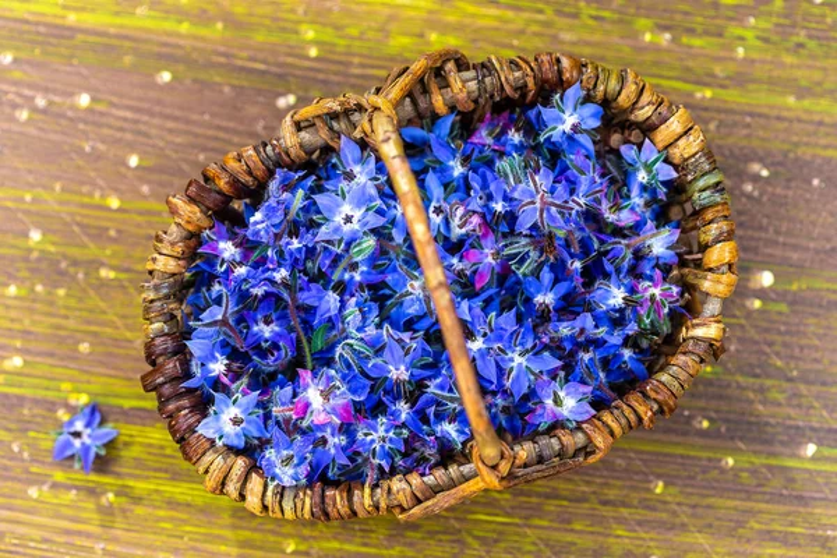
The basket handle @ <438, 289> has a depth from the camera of 32 cm.
